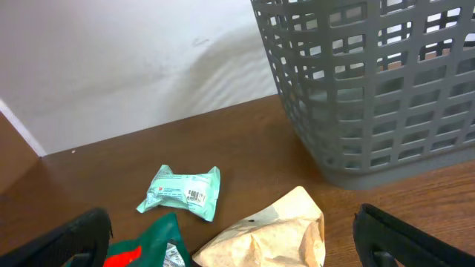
Turning the photo 90 degrees so its right edge becomes the bottom, would the small mint packet seen at column 185, row 191 be above or below the gripper? -> Above.
Which side of the basket seen at column 372, row 58 would you tap to send it away from the middle of the picture, right or left? -> Left.
If the gripper swept sideways toward the small mint packet seen at column 185, row 191, which of its sides, left or right, would the gripper reach first, as seen from the camera? -> Right.
